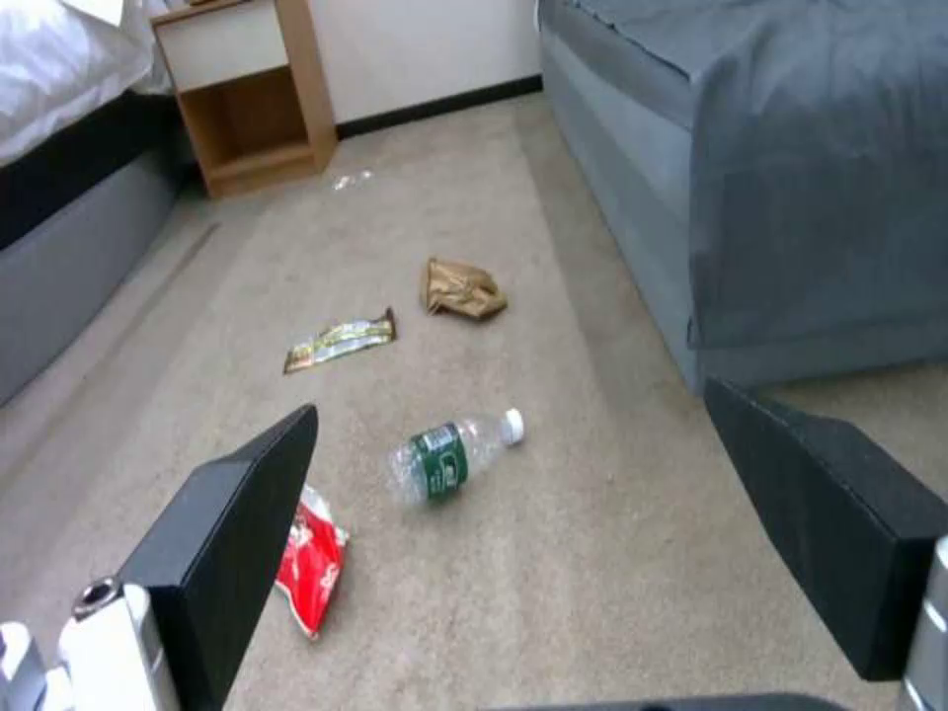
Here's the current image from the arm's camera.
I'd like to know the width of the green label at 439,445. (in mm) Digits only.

50

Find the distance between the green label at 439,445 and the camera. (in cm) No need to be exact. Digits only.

56

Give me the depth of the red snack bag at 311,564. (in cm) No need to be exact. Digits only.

52

